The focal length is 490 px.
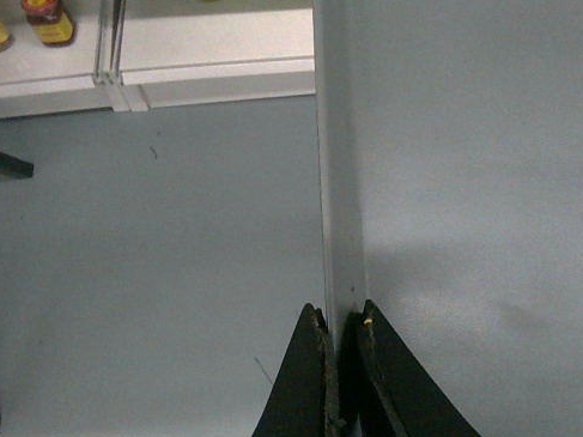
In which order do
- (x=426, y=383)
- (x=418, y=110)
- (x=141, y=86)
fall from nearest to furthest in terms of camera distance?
(x=426, y=383) → (x=418, y=110) → (x=141, y=86)

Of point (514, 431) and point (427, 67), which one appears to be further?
point (427, 67)

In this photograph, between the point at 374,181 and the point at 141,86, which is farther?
the point at 141,86

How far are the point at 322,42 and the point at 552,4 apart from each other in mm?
60

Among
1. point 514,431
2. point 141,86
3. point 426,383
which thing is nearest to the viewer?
point 426,383

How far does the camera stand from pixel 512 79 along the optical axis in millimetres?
117

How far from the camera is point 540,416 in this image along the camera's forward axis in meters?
0.096

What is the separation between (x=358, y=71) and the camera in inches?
5.16

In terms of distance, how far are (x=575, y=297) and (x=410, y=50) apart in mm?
70

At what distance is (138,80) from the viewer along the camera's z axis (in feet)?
3.325

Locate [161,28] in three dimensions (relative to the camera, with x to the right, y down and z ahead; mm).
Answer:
(-284, -415, 1048)

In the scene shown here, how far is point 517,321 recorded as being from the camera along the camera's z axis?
101 millimetres

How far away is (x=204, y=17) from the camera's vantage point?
105.6cm

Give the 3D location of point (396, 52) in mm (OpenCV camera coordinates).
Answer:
(27, -43, 124)

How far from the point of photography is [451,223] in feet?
0.354

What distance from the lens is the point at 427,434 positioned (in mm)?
66

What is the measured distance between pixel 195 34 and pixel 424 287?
1048mm

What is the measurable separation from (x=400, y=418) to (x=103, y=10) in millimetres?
1186

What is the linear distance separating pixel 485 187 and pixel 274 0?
1.070 meters

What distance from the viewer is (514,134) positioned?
113 millimetres

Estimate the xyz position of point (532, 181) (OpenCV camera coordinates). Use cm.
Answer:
(5.5, -0.8, 10.9)

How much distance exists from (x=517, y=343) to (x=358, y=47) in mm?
86
